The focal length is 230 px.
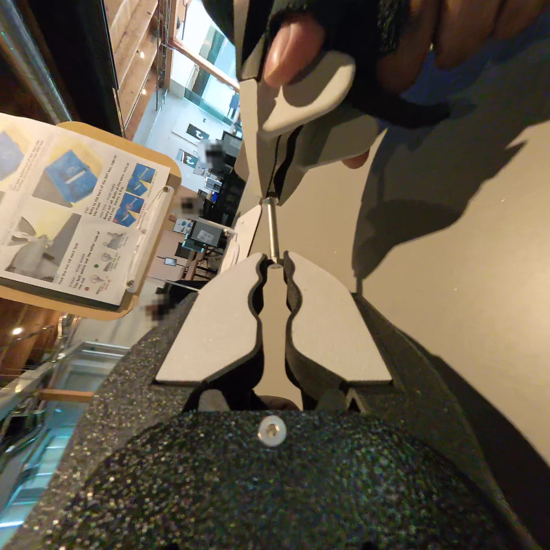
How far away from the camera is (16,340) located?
4163 mm

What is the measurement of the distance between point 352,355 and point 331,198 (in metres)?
0.20

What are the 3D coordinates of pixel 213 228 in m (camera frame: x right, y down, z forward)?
(-0.641, -0.485, 2.407)

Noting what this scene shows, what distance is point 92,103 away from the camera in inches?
123.94

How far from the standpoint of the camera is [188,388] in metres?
0.06

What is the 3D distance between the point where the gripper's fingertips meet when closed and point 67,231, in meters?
0.45

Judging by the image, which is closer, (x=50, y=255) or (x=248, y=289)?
(x=248, y=289)

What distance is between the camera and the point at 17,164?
40.6 cm

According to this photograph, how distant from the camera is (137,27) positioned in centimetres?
487.9

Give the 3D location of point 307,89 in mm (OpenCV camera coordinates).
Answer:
(15, -84, 104)

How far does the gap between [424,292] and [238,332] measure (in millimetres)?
108

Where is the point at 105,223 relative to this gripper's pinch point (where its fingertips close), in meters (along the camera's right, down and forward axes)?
(-0.310, -0.086, 0.279)

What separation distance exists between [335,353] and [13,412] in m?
7.16

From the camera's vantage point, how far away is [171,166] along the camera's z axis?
0.47 meters

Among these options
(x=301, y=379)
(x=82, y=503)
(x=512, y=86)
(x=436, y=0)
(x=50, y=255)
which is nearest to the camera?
(x=82, y=503)

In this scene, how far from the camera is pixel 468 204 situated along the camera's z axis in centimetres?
12.3

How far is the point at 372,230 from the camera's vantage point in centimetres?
17.5

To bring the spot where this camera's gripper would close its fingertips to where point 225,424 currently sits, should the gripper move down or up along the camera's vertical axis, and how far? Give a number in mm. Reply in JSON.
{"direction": "down", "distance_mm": 43}

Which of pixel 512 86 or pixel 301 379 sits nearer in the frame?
pixel 301 379

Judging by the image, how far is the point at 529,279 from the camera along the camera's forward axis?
94 millimetres

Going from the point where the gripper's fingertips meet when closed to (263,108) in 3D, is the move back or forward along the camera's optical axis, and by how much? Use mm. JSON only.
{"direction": "back", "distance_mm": 29}

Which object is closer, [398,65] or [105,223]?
[398,65]

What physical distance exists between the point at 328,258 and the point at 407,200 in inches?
3.00

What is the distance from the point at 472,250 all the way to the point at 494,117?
76 millimetres

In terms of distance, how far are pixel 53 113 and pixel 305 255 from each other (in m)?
3.59

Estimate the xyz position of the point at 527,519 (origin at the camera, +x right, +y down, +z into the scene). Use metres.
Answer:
(0.083, 0.081, 0.076)

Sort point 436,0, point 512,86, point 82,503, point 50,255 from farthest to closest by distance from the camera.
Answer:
point 50,255 → point 512,86 → point 436,0 → point 82,503
